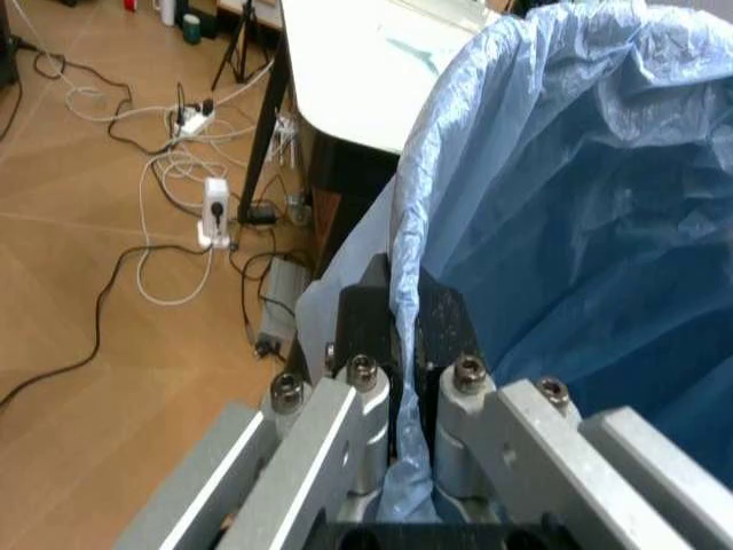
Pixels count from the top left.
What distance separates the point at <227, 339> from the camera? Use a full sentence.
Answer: The distance from the camera to the point at <227, 339> is 1.046 metres.
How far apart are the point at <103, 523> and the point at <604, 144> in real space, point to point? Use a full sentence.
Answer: From the point at <103, 523> to the point at <604, 144> it is 0.925 metres.
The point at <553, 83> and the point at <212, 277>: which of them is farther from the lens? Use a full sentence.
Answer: Of the pair the point at <553, 83> and the point at <212, 277>, the one farther out is the point at <212, 277>.
